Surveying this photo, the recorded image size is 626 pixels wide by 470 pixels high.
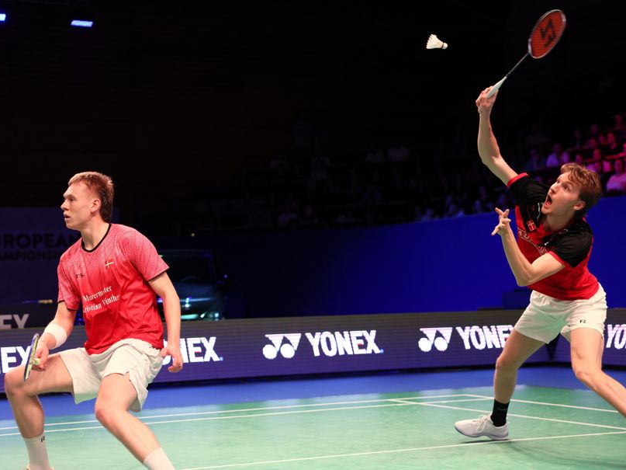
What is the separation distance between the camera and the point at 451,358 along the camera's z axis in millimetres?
12190

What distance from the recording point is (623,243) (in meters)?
14.4

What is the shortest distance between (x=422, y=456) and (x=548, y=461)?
816mm

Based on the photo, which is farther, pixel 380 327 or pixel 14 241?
pixel 14 241

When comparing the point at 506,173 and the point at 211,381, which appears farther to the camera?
the point at 211,381

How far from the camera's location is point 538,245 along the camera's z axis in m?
5.95

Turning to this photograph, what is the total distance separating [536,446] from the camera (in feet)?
21.6

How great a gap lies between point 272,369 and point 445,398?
2566 millimetres

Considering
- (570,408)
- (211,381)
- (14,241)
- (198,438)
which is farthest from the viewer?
(14,241)

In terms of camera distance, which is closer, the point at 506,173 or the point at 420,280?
the point at 506,173

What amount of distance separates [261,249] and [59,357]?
16.3 m

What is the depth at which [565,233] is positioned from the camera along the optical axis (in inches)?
226

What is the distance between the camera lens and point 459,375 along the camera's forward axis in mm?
11675

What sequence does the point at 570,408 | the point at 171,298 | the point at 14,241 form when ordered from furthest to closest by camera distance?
the point at 14,241 → the point at 570,408 → the point at 171,298

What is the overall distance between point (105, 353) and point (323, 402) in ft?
16.2

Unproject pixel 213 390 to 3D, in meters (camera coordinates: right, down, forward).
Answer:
(-1.11, 1.74, 10.57)

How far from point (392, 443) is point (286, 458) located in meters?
0.94

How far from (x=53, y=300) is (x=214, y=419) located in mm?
10908

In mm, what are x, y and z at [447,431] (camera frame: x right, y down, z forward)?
(1041, 1523, 7338)

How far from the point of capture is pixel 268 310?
21.8 m

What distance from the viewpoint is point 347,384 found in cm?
1098

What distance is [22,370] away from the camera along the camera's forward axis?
478 centimetres

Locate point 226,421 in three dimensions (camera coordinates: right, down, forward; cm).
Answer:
(-74, 161, 814)
